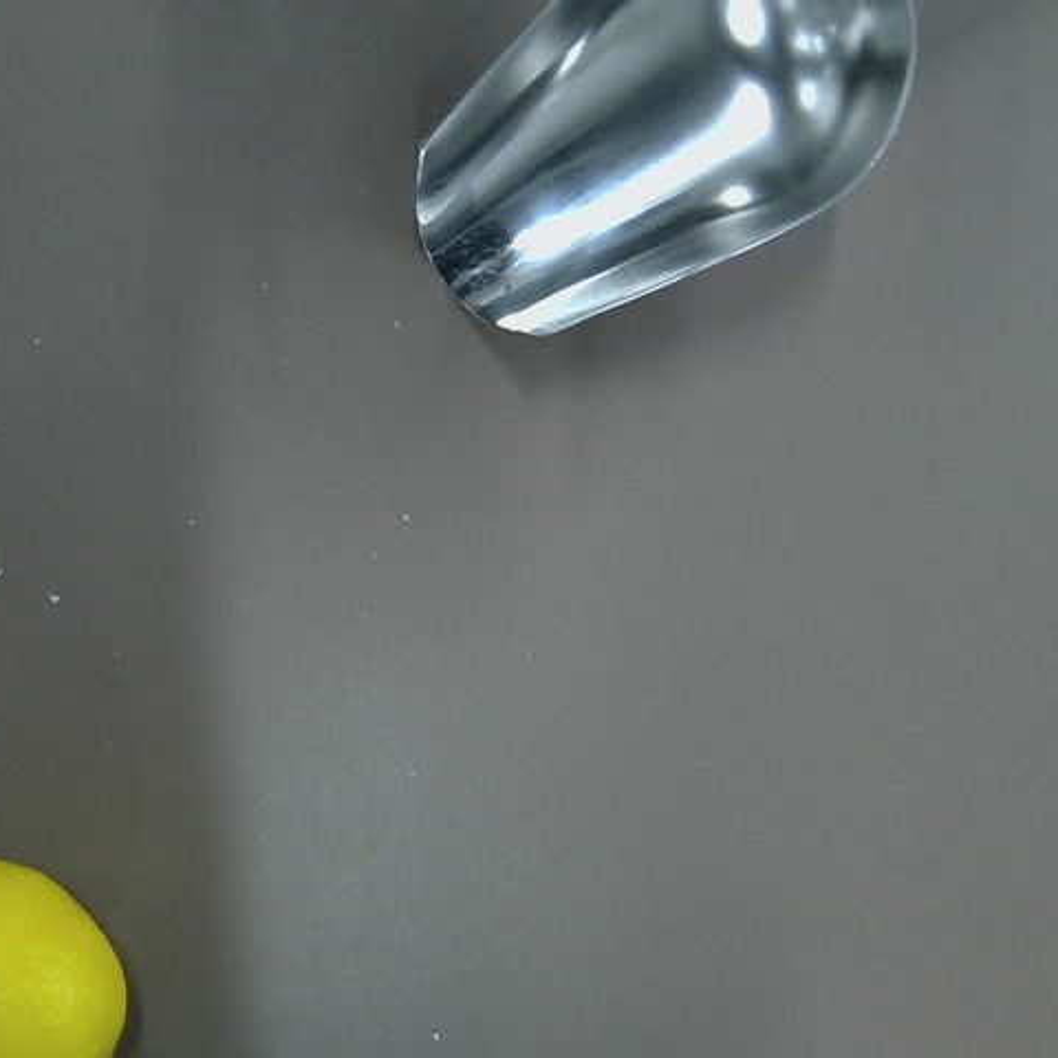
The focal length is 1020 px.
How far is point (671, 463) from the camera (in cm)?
33.7
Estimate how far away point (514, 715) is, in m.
0.34
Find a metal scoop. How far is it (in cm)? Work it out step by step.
Position in the image: (642, 142)
Opposite edges: (419, 167), (869, 167)
Size in the image = 869 - 419 = 450 px
Physical size ≈ 13.0 cm
Depth = focal length * physical size / size in the image = 1020 * 13.0 / 450 = 29.5 cm
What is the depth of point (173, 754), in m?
0.34
